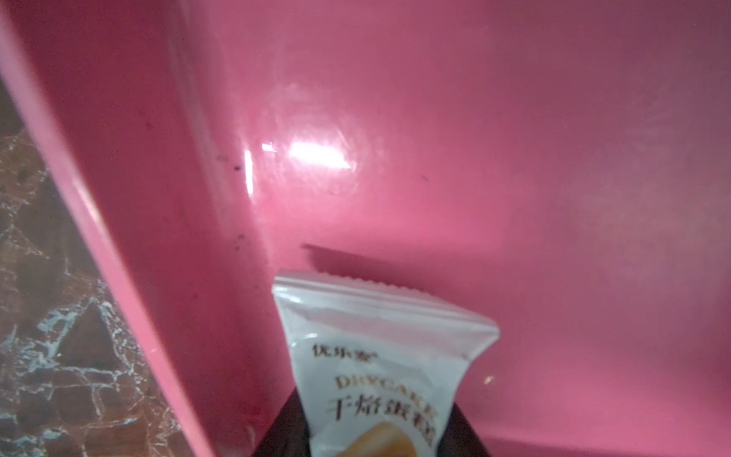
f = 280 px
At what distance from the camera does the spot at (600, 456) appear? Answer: 9.7 centimetres
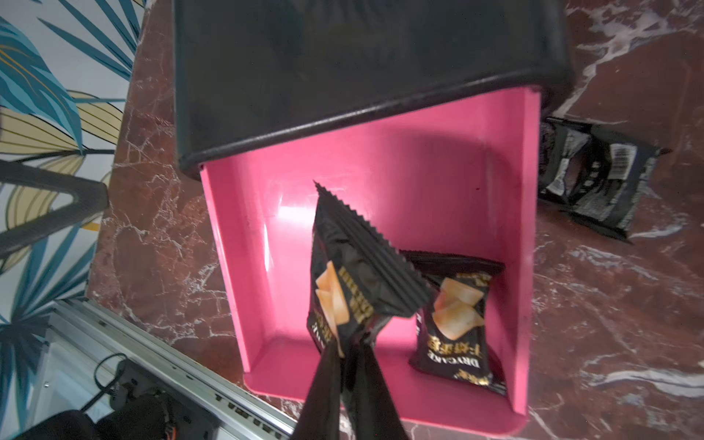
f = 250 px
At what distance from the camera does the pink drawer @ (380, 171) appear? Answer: 14.7 centimetres
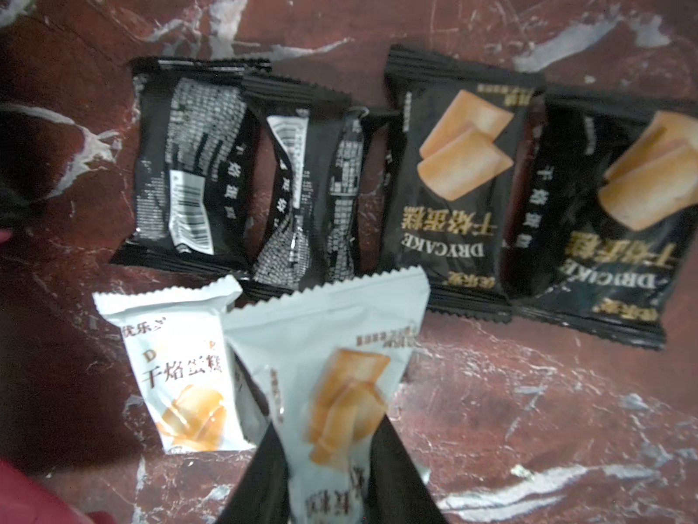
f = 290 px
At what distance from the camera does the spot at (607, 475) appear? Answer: 14.2 centimetres
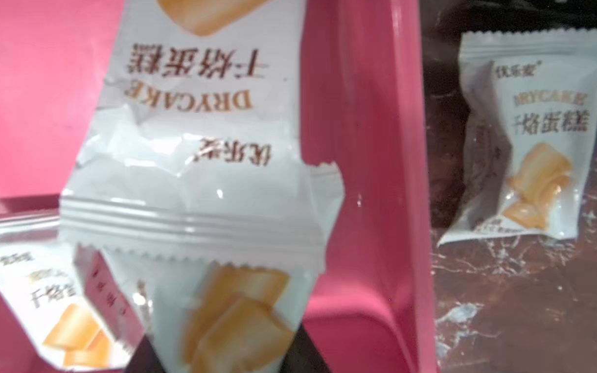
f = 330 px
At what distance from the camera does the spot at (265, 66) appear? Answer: 6.9 centimetres
